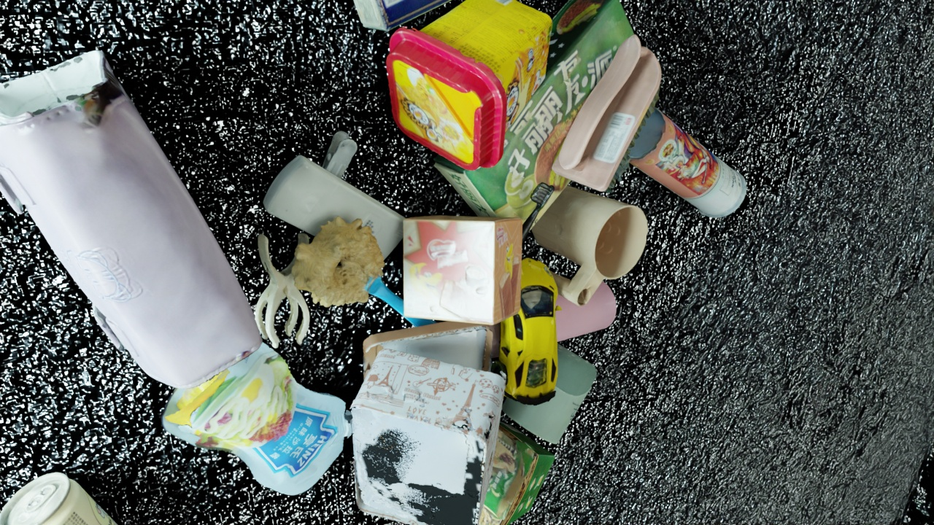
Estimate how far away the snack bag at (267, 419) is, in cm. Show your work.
Opposite edges: (175, 389), (323, 473)
Real size across the view ≈ 16.2 cm
Size in pixels = √((323 − 175)² + (473 − 389)²) = 170 px
Focal length ≈ 670 px
Distance = focal length × real size ÷ size in pixels = 670 × 16.2 ÷ 170 = 63.8 cm
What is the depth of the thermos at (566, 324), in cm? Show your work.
Opposite edges: (491, 341), (616, 305)
Real size across the view ≈ 15.2 cm
Size in pixels = √((616 − 491)² + (341 − 305)²) = 130 px
Distance = focal length × real size ÷ size in pixels = 670 × 15.2 ÷ 130 = 78.3 cm
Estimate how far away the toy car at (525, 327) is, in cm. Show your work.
Opposite edges: (527, 258), (527, 404)
Real size across the view ≈ 15.4 cm
Size in pixels = 404 − 258 = 146 px
Distance = focal length × real size ÷ size in pixels = 670 × 15.4 ÷ 146 = 70.7 cm
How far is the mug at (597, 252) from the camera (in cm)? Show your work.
Opposite edges: (556, 278), (644, 213)
Real size across the view ≈ 12.3 cm
Size in pixels = √((644 − 556)² + (278 − 213)²) = 109 px
Distance = focal length × real size ÷ size in pixels = 670 × 12.3 ÷ 109 = 75.6 cm
